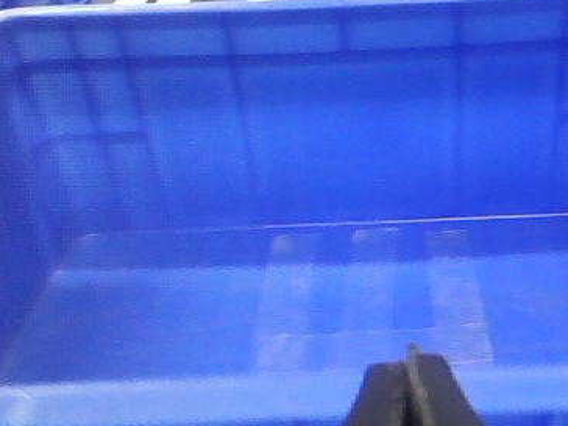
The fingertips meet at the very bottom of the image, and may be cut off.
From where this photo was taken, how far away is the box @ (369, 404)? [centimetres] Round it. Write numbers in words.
ten centimetres
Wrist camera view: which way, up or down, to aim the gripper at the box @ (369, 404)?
up
